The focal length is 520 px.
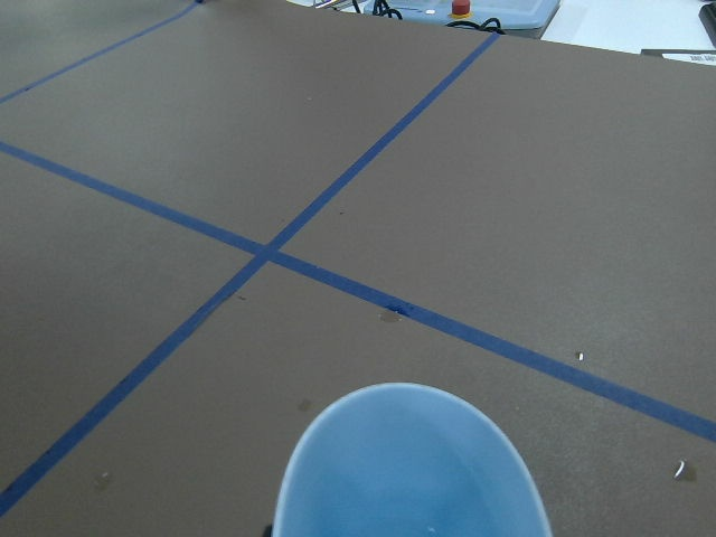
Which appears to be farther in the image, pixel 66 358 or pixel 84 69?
pixel 84 69

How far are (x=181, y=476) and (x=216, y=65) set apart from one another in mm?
453

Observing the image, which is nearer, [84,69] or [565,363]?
[565,363]

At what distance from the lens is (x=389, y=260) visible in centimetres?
31.9

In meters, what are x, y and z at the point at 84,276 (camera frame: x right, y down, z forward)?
(-0.173, 0.007, 0.326)

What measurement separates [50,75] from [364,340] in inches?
20.16

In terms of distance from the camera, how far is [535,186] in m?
0.364

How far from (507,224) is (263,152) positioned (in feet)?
0.669

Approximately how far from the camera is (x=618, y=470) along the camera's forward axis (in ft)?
0.714

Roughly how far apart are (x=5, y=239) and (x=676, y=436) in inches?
16.53

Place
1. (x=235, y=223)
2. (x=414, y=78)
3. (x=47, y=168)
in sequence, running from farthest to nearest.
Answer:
1. (x=414, y=78)
2. (x=47, y=168)
3. (x=235, y=223)

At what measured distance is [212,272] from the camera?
1.057ft

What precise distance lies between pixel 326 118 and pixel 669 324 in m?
0.311

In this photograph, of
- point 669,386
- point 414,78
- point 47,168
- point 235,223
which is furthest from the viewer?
point 414,78

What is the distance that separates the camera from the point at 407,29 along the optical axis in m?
0.588

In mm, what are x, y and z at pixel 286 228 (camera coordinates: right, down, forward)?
(-48, -25, 348)

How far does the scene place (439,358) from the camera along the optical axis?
0.264m

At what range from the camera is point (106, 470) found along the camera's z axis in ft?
0.762

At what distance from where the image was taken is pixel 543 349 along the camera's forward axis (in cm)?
26.5

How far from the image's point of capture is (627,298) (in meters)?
0.286

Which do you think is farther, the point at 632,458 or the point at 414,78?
the point at 414,78

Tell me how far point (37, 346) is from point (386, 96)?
344 millimetres

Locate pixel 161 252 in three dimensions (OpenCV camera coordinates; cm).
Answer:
(-12.9, -0.9, 34.0)
